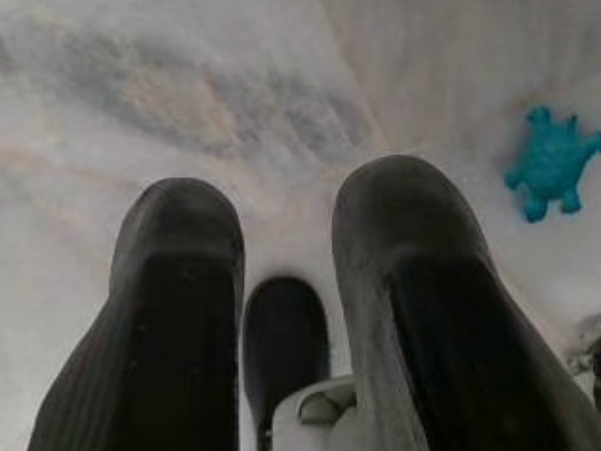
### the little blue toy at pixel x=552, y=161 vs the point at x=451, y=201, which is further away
little blue toy at pixel x=552, y=161

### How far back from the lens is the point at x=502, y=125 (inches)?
26.3

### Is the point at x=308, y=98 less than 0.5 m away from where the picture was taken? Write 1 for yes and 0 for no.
0

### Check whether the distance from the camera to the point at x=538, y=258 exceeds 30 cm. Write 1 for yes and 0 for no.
1

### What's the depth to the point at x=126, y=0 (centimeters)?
64.2

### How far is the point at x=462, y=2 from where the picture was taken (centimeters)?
66.4

